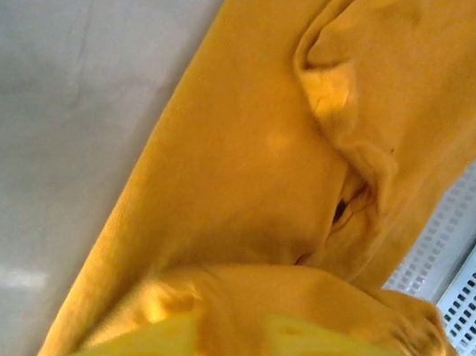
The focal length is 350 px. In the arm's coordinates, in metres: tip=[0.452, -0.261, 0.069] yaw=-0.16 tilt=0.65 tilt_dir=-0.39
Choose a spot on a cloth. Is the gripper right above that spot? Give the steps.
Cloth: pixel (330, 107)
Spot straight below the gripper: (188, 283)
Error right in the picture: about 0.073 m
Error up in the picture: about 0.036 m
Picture right, in the arm's axes = (cos(yaw), sin(yaw)) = (cos(-0.16), sin(-0.16)) = (0.987, -0.159)
Picture up, in the arm's axes = (-sin(yaw), cos(yaw)) = (0.159, 0.987)
Move = error right * picture right + error up * picture up = 0.073 * (0.987, -0.159) + 0.036 * (0.159, 0.987) = (0.078, 0.024) m
Goal = tip + move = (0.452, -0.261) + (0.078, 0.024) = (0.530, -0.237) m
Distance to move = sqrt(0.078^2 + 0.024^2) = 0.082 m
Lined up (within 0.02 m)? 0.082 >= 0.02, so no
